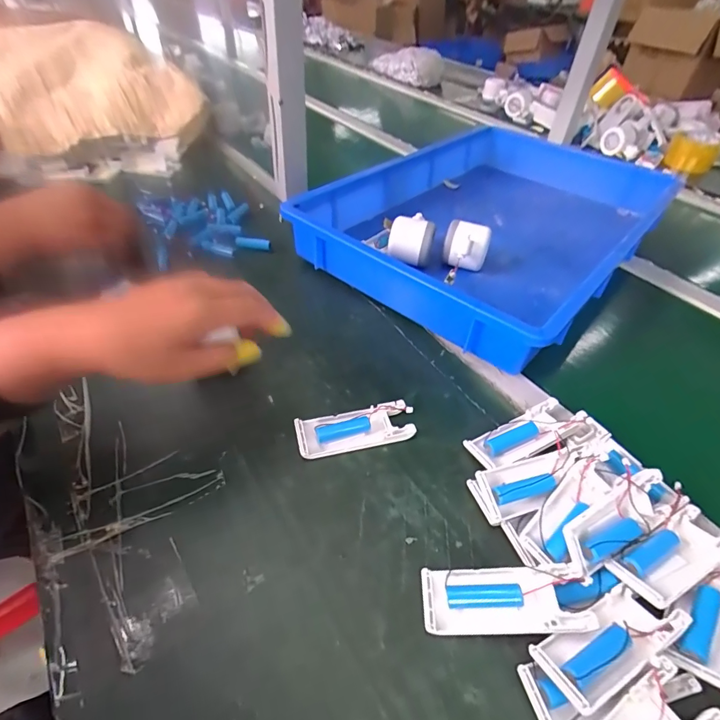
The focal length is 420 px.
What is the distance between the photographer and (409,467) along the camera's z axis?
0.370m

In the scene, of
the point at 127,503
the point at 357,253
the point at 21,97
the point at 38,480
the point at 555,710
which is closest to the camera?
the point at 555,710

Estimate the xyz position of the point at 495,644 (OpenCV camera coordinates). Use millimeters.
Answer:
(90, 188, 280)

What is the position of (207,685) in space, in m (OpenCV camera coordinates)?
(-0.092, 0.197, 0.256)

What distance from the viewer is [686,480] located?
2.392ft

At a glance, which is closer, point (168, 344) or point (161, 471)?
point (168, 344)

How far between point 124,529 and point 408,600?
21.6 centimetres

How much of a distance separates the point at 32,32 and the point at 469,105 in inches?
40.61

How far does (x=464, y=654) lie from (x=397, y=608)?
5.0cm

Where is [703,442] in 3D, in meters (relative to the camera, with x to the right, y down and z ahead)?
(0.576, 0.138, 0.709)

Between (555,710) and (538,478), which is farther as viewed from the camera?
(538,478)

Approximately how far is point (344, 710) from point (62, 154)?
92.8cm

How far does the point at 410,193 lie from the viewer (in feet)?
2.326

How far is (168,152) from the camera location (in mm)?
828

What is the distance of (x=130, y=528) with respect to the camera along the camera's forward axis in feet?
1.047

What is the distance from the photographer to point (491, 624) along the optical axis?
279mm

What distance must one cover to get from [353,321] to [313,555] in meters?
0.269

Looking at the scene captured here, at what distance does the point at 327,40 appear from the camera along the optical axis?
1.592 metres

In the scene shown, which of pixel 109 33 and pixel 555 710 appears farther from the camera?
pixel 109 33

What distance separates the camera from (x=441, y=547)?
0.324m

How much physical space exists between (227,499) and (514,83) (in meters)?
1.285

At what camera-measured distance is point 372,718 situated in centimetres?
25.0

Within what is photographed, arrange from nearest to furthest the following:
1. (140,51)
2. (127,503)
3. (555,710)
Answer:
(555,710), (127,503), (140,51)
